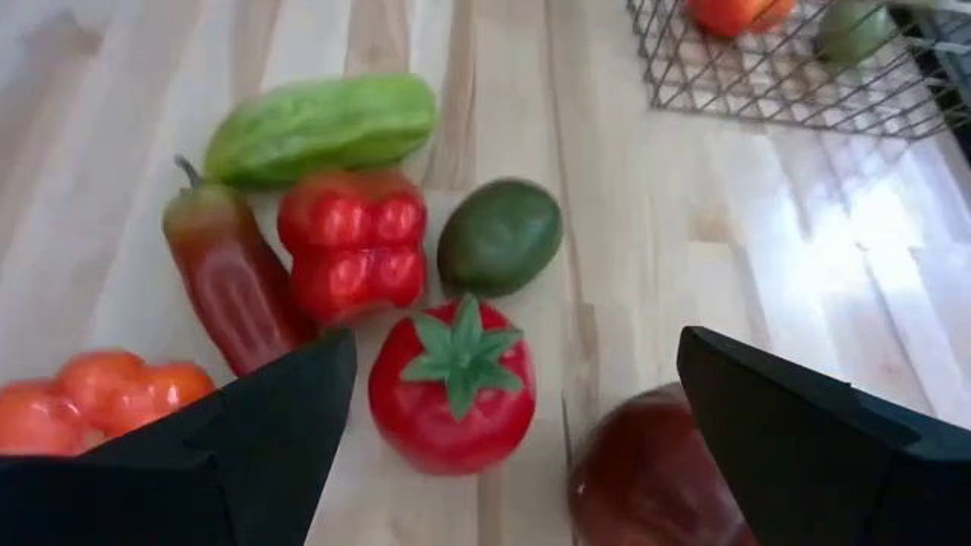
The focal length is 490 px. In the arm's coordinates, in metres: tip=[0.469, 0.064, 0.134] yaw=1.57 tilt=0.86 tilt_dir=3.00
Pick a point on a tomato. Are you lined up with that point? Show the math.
Tomato: pixel (452, 385)
Spot straight below the gripper: (478, 420)
Error right in the picture ≈ -0.010 m
Error up in the picture ≈ 0.011 m
Picture right, in the arm's axes = (cos(yaw), sin(yaw)) = (cos(1.57), sin(1.57)) = (0.001, 1.000)
Picture up, in the arm's axes = (-sin(yaw), cos(yaw)) = (-1.000, 0.001)
Move = error right × picture right + error up × picture up = -0.010 × (0.001, 1.000) + 0.011 × (-1.000, 0.001) = (-0.011, -0.010) m
Target = tip + move = (0.469, 0.064) + (-0.011, -0.010) = (0.458, 0.054) m
Distance to move = √((-0.011)² + (-0.010)²) = 0.015 m
Lined up (within 0.02 m)? 0.015 < 0.02, so yes
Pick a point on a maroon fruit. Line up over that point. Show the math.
Maroon fruit: pixel (653, 470)
Spot straight below the gripper: (478, 420)
Error right in the picture ≈ 0.063 m
Error up in the picture ≈ -0.016 m
Picture right, in the arm's axes = (cos(yaw), sin(yaw)) = (cos(1.57), sin(1.57)) = (0.001, 1.000)
Picture up, in the arm's axes = (-sin(yaw), cos(yaw)) = (-1.000, 0.001)
Move = error right × picture right + error up × picture up = 0.063 × (0.001, 1.000) + (-0.016) × (-1.000, 0.001) = (0.016, 0.063) m
Target = tip + move = (0.469, 0.064) + (0.016, 0.063) = (0.485, 0.127) m
Distance to move = √(0.016² + 0.063²) = 0.065 m
Lined up before moving (within 0.02 m)? 0.065 ≥ 0.02, so no
